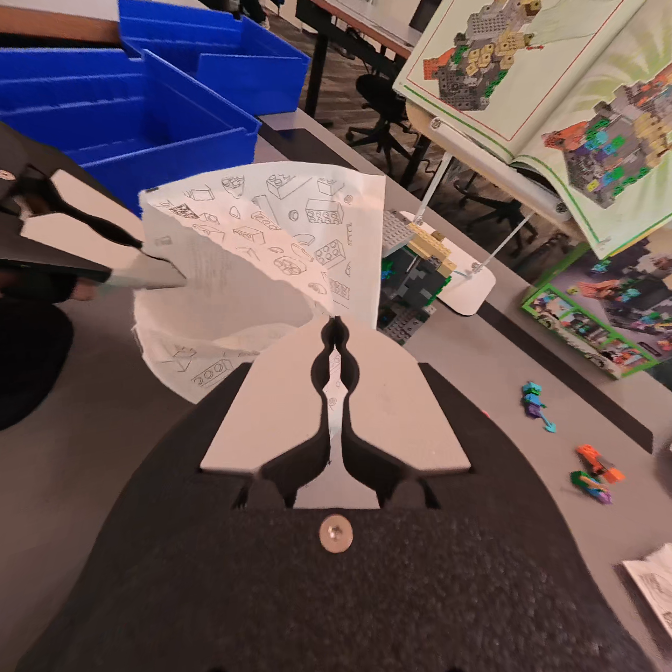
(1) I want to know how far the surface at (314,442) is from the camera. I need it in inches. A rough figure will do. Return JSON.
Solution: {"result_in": 3}
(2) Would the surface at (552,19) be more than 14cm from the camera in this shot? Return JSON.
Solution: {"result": true}
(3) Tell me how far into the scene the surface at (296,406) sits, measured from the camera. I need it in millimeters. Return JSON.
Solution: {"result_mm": 79}
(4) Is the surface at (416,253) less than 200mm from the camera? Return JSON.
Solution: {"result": false}
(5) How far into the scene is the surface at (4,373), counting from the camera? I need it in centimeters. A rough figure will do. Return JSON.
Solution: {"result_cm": 21}
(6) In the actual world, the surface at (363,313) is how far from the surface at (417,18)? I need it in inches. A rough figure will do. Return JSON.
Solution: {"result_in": 113}
